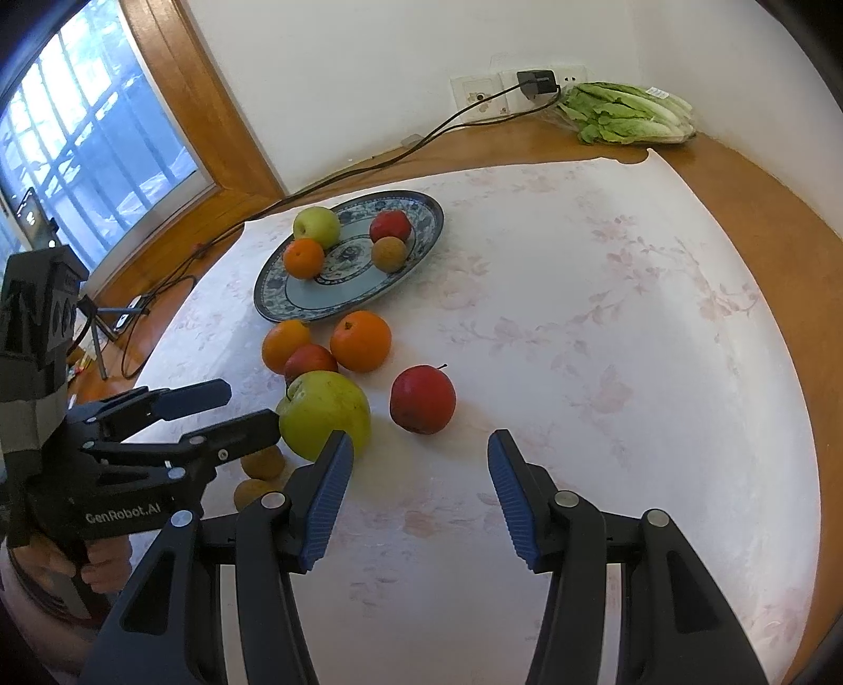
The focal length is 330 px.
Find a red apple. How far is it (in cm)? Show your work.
Position in the image: (423, 399)
Endpoints: (419, 434), (426, 364)
Span in the image = sqrt((426 - 419)^2 + (434 - 364)^2) = 70 px
Actual span ≈ 3.2 cm
Distance from the camera = focal length * actual span / span in the image = 330 * 3.2 / 70 = 15.1 cm
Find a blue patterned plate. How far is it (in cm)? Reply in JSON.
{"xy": [285, 301], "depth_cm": 25.4}
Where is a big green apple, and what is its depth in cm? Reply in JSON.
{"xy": [323, 414], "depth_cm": 13.3}
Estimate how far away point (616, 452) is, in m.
0.12
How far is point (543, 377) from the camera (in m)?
0.16
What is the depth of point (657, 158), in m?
0.24
